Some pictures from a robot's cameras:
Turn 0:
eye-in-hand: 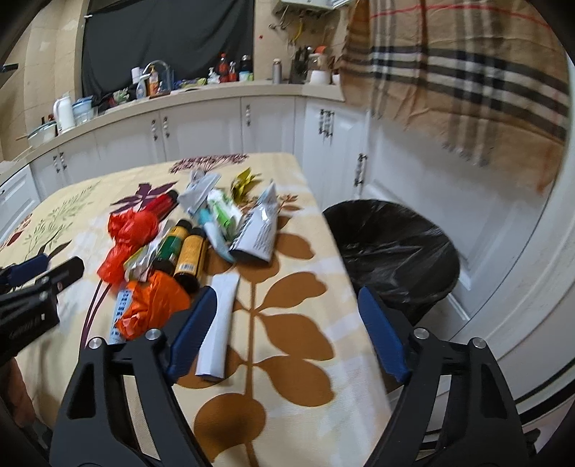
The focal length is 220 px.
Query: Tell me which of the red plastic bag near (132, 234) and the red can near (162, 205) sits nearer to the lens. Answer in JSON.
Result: {"value": "red plastic bag"}
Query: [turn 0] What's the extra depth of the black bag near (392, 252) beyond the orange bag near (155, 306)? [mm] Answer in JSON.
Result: {"value_mm": 310}
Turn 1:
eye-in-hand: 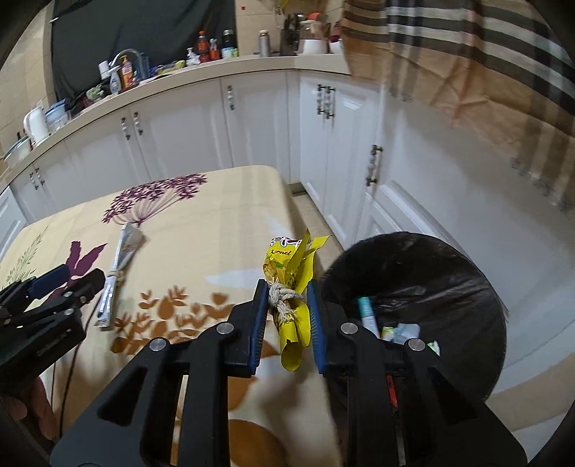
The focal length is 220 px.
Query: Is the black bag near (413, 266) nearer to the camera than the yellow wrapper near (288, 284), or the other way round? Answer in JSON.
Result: {"value": "yellow wrapper"}
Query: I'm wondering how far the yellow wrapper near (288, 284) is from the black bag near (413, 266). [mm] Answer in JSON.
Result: {"value_mm": 274}
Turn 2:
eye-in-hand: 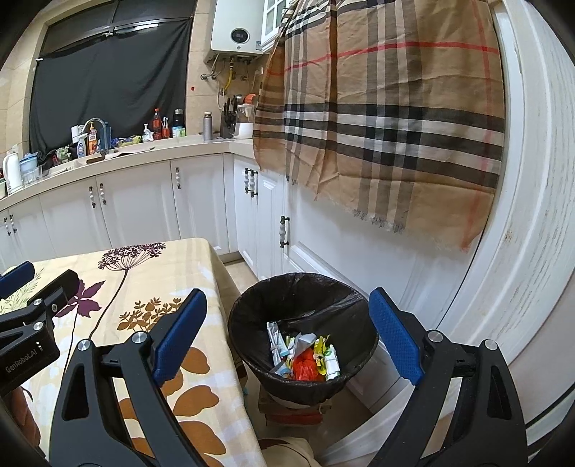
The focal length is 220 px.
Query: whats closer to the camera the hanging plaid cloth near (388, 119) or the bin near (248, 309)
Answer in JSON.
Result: {"value": "hanging plaid cloth"}
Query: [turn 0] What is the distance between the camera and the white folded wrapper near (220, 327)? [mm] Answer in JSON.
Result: {"value_mm": 140}
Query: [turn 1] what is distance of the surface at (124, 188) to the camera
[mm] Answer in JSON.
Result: {"value_mm": 911}
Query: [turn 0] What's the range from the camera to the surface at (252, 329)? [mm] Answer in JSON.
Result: {"value_mm": 147}
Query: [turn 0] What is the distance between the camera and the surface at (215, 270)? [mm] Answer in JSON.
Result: {"value_mm": 193}
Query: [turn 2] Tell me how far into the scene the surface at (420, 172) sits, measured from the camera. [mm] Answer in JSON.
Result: {"value_mm": 280}
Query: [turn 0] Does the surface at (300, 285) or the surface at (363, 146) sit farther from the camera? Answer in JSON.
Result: {"value": "surface at (363, 146)"}
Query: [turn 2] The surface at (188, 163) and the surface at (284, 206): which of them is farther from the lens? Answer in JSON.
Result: {"value": "surface at (188, 163)"}
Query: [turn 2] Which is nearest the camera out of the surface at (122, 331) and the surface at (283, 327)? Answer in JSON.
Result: {"value": "surface at (122, 331)"}
